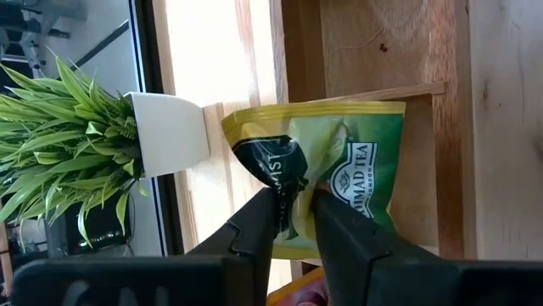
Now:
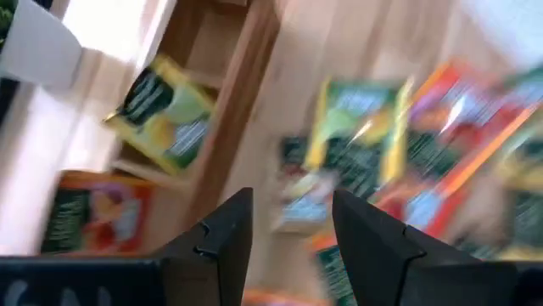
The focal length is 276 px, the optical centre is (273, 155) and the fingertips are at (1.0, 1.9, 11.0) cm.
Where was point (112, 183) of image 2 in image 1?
[308, 284]
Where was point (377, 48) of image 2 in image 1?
out of view
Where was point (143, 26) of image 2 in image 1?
[248, 50]
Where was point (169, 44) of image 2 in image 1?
[297, 65]
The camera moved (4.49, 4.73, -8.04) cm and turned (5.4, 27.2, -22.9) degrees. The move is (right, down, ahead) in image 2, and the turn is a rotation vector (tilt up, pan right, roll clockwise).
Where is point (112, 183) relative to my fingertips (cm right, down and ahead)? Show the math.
In image 1: (308, 284)
Lens distortion: small
With the camera's turn undone = (308, 284) rotated by (-5.4, -27.2, 22.9) degrees = (104, 308)
Parallax in y = 308 - 183 = 125 px
Pixels from centre = 308 - 155 = 153 px
Depth = (focal length * move down - pixels from centre * move ahead) / parallax = (276 * 4.73 - 153 * (-8.04)) / 125 = (1305.48 - (-1230.12)) / 125 = 2535.6 / 125 = 20.3 cm
Right of the camera ~ -12.0 cm
Down from the camera ~ 2.1 cm
From the fingertips = (right, down, depth) - fingertips = (-12.0, 2.1, 20.3) - (1.0, 1.9, 11.0) = (-13.0, 0.2, 9.3) cm
Is that point where the fingertips would close? no
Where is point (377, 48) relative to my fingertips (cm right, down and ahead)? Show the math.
In image 1: out of view, so can't triangulate
Depth ~ 22.3 cm
Right of the camera = (x - centre x) * depth / focal length = (377 - 273) * 22.3 / 276 = 8.4 cm
Down from the camera = (y - centre y) * depth / focal length = (48 - 155) * 22.3 / 276 = -8.6 cm
From the fingertips = (right, down, depth) - fingertips = (8.4, -8.6, 22.3) - (1.0, 1.9, 11.0) = (7.4, -10.5, 11.3) cm
Is that point where the fingertips would close? no
